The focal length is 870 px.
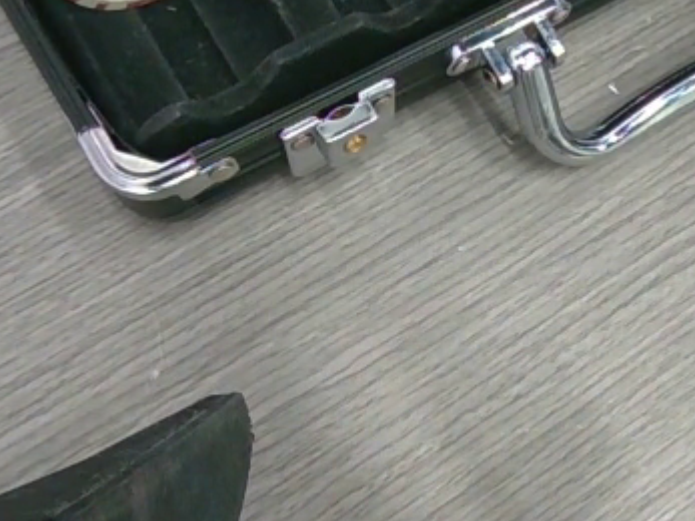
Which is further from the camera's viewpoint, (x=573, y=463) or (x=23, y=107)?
(x=23, y=107)

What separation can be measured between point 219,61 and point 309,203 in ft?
0.13

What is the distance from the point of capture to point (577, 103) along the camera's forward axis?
0.23m

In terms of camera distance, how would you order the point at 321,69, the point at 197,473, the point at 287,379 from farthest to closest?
the point at 287,379 → the point at 321,69 → the point at 197,473

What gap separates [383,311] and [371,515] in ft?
0.17

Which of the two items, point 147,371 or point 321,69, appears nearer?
point 321,69

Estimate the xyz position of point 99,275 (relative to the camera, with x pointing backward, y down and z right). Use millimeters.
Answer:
(-224, 4, -58)

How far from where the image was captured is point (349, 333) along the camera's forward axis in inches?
8.65

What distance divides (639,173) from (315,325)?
9.7cm

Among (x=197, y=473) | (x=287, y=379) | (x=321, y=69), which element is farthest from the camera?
(x=287, y=379)

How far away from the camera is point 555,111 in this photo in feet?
0.70

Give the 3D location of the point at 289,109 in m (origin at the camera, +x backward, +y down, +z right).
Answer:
(-0.197, -0.033, -0.012)

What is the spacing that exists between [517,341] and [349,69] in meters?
0.08

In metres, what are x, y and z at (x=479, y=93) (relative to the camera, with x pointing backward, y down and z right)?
(-0.235, -0.045, 0.036)

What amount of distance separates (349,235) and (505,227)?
4.1 cm

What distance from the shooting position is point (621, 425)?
0.698ft

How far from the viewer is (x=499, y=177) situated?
0.753 feet

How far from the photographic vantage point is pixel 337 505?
210 mm

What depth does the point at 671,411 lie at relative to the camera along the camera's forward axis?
0.701 feet

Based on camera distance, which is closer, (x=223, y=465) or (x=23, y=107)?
(x=223, y=465)

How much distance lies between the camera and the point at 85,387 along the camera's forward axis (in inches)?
8.56

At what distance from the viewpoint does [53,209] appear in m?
0.23

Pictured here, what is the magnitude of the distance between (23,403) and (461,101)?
13.1 centimetres
